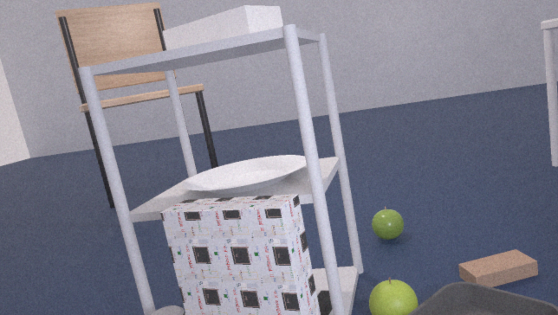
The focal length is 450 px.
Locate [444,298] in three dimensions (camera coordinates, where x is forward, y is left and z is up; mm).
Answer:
(729, -277, -236)

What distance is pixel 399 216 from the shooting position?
106.3 cm

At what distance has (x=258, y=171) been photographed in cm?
87.9

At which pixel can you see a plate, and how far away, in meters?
[245, 175], 0.870 meters

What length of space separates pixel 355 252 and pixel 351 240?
0.028 m

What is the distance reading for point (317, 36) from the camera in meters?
0.824

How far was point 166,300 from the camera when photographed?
3.274ft

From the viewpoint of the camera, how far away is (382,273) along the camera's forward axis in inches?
36.21

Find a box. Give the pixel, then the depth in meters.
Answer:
(223, 26), 0.680 meters

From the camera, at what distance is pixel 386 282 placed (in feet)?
2.396

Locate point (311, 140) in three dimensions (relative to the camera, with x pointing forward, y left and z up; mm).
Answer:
(637, -47, 24)

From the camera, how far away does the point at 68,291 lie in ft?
3.830

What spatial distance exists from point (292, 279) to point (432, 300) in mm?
302

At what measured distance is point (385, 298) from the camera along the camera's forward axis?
70.2cm
